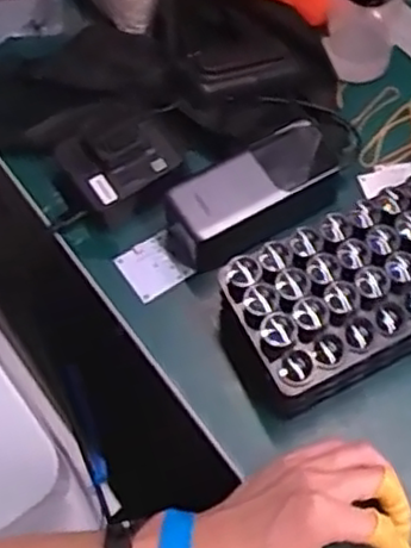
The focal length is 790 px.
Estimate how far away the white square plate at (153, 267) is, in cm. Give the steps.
Edges: (115, 266), (166, 231)
Physical span ≈ 4.7 cm
Span in pixels = √((166 - 115)² + (266 - 231)²) = 62 px
Depth = focal length · physical span / span in pixels = 790 · 4.7 / 62 = 59.9 cm
